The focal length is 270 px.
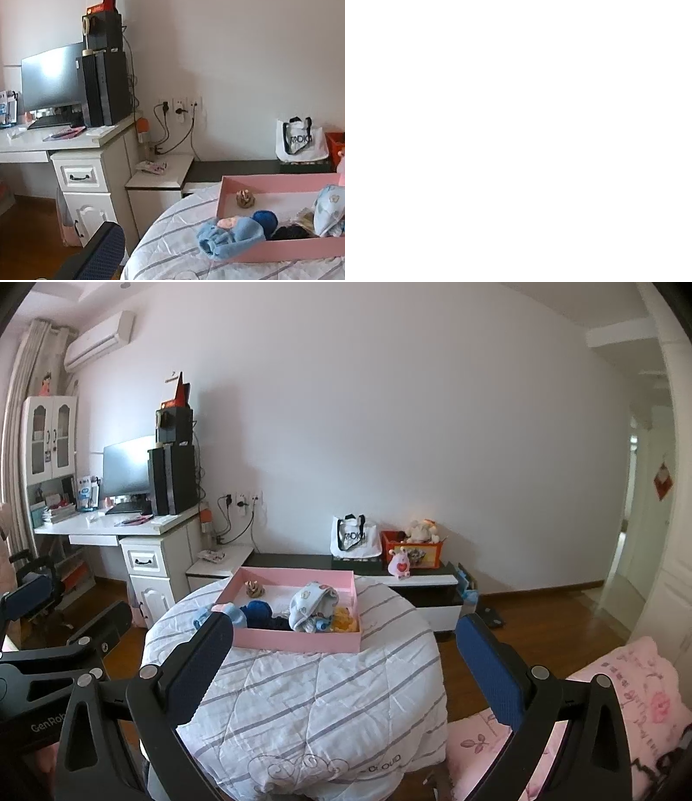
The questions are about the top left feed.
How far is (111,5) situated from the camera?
1417 millimetres

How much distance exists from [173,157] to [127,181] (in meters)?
0.351

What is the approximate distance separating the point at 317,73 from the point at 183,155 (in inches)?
37.78

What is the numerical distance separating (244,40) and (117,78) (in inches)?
29.33

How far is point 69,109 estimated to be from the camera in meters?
1.760

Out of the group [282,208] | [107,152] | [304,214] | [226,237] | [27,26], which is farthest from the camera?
[27,26]

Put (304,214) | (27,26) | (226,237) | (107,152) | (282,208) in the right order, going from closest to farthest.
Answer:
(226,237)
(304,214)
(282,208)
(107,152)
(27,26)

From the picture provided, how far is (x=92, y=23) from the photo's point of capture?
136.2 cm

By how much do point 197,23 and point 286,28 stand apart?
515 mm

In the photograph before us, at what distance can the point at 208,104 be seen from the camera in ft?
5.353

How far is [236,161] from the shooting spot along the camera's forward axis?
166.3cm

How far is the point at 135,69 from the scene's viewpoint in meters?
1.678

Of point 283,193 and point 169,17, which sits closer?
point 283,193

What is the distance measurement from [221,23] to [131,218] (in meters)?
1.215

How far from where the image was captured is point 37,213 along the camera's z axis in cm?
212.5

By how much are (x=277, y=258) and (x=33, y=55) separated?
6.856 ft

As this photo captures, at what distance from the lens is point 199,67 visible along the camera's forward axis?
158.2 centimetres

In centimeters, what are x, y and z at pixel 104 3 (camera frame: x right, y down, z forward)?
(-40.7, -72.6, 134.9)

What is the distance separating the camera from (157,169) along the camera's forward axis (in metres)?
1.555

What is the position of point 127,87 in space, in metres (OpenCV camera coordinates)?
(-0.278, -0.306, 1.620)

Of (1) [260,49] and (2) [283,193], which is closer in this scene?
(2) [283,193]

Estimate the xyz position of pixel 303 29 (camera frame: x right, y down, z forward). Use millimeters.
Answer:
(717, -648, 1369)
